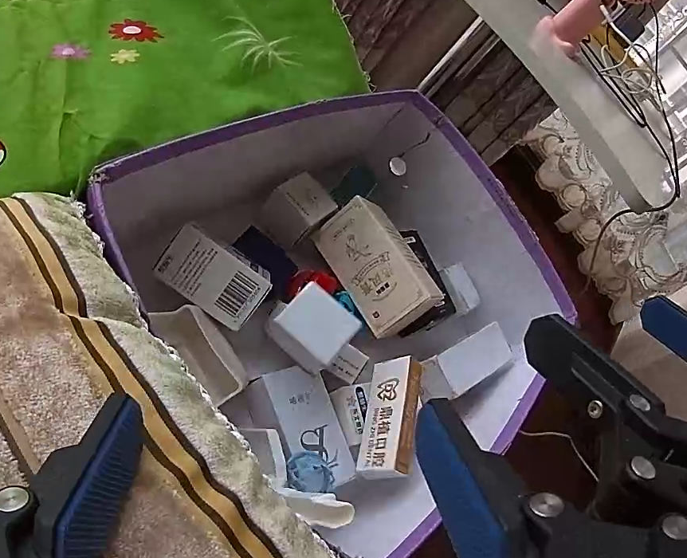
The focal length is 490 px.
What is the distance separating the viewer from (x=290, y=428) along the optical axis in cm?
29.3

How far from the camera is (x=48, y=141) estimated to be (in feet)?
0.685

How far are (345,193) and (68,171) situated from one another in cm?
25.4

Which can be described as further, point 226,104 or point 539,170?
point 539,170

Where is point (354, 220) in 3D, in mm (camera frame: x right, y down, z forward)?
(8, -44, 369)

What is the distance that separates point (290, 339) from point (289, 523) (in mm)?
179

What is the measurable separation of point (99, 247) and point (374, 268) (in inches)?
8.38

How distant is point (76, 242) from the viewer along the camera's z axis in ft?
0.538

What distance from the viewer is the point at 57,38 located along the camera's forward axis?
9.38 inches

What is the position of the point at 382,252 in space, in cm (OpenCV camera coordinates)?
(2.8, -1.9, 36.0)

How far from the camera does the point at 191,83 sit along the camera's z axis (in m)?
0.276

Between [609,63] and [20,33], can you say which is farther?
[609,63]

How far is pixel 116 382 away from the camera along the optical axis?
0.408 ft

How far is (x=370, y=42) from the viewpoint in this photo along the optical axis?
115.8 cm

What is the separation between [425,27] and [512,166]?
0.681m

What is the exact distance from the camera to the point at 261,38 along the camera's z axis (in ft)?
1.033

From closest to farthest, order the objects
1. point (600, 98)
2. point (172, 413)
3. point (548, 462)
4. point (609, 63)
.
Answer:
point (172, 413) < point (600, 98) < point (609, 63) < point (548, 462)

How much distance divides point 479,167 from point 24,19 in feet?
1.210

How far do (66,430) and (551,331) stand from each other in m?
0.141

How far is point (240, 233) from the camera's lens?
0.377 metres

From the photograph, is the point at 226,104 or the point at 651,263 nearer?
the point at 226,104

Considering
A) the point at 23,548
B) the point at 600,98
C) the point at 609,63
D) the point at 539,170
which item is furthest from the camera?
the point at 539,170

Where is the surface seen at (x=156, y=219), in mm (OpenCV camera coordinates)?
(-119, -38, 299)
